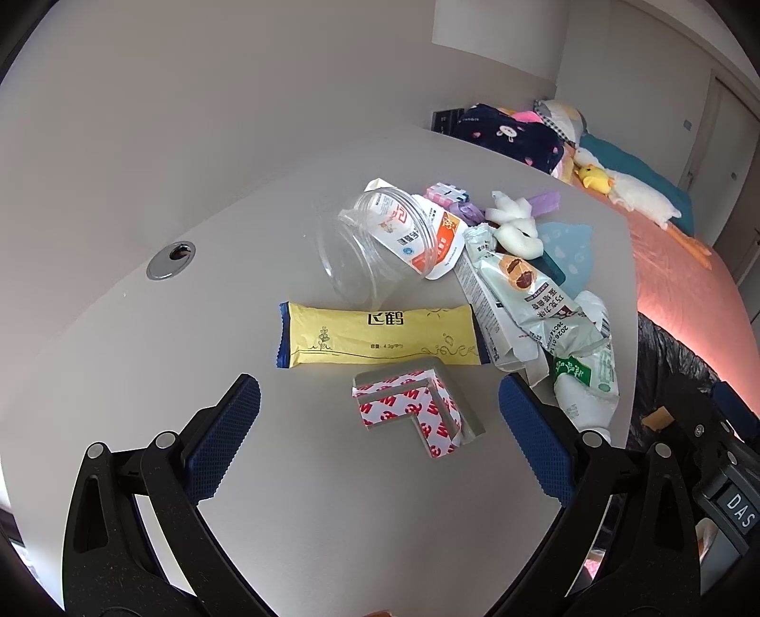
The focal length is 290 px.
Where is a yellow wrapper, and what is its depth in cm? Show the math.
Position in the image: (380, 335)
Edge pixels: (281, 335), (475, 335)
Size in pixels = 475 − 281 = 194 px
Actual size ≈ 13.5 cm
Depth = focal length × actual size / size in pixels = 290 × 13.5 / 194 = 20.2 cm
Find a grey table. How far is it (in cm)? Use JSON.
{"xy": [143, 332], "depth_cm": 19.7}
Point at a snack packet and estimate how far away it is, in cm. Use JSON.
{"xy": [532, 290], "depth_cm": 20.0}
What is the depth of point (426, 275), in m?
0.24
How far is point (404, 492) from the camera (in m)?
0.14
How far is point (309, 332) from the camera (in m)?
0.19
